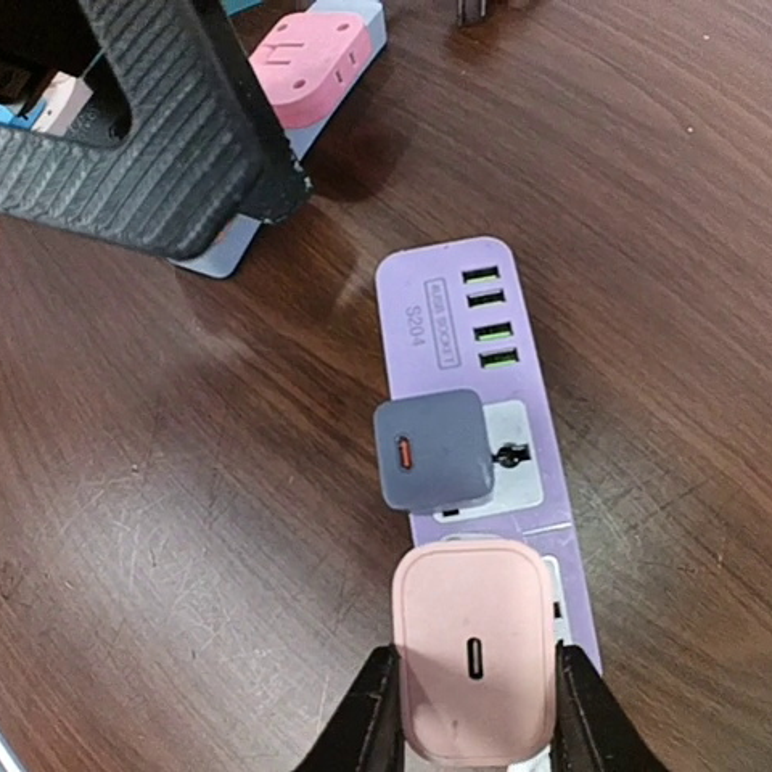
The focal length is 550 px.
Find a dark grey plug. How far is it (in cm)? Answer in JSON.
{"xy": [435, 454], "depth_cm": 13.3}
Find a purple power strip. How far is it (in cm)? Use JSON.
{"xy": [452, 309], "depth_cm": 18.1}
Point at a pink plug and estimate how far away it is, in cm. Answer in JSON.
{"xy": [314, 55], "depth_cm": 20.3}
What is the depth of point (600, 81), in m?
0.253
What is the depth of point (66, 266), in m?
0.234
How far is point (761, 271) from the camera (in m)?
0.216
